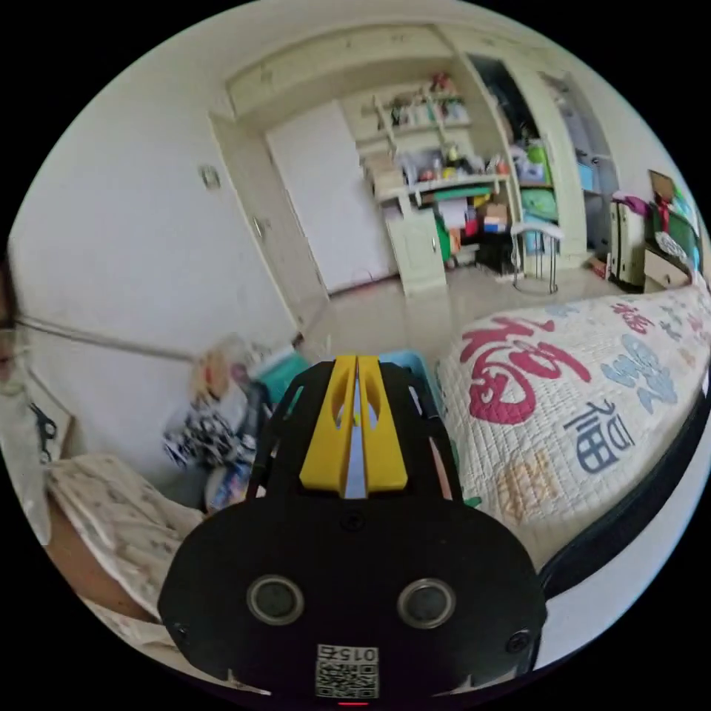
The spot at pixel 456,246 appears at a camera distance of 1.94m.
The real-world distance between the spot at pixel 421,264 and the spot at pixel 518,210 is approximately 1.21m.
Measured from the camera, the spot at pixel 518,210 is 1.36m away.
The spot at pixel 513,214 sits 1.42m from the camera.
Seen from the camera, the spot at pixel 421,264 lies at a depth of 1.92m.
